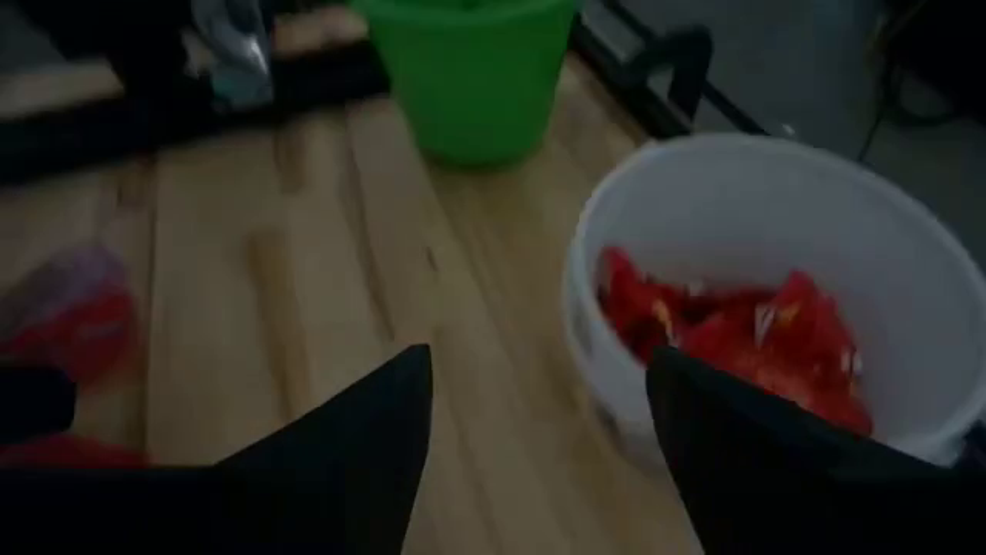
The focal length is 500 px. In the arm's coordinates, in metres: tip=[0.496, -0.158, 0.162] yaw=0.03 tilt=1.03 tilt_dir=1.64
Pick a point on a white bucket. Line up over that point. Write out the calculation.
White bucket: pixel (731, 208)
Spot straight below the gripper: (543, 534)
Error right in the image ≈ 0.096 m
Error up in the image ≈ 0.121 m
Image right, in the arm's axes = (cos(yaw), sin(yaw)) = (cos(0.03), sin(0.03)) = (1.000, 0.030)
Image up, in the arm's axes = (-sin(yaw), cos(yaw)) = (-0.030, 1.000)
Move = error right * image right + error up * image up = 0.096 * (1.000, 0.030) + 0.121 * (-0.030, 1.000) = (0.092, 0.124) m
Target = tip + move = (0.496, -0.158) + (0.092, 0.124) = (0.588, -0.034) m
Distance to move = sqrt(0.092^2 + 0.124^2) = 0.154 m
Lined up already (within 0.02 m)? 0.154 >= 0.02, so no
